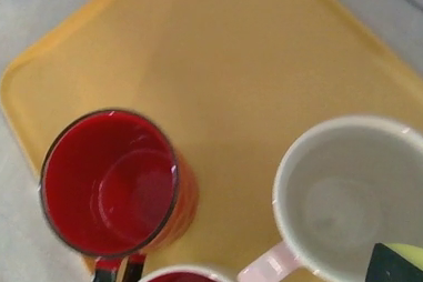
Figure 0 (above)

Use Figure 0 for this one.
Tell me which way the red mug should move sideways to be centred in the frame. Right
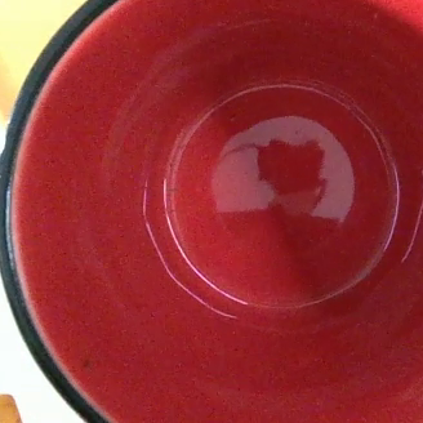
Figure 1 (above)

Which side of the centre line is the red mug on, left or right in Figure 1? Right
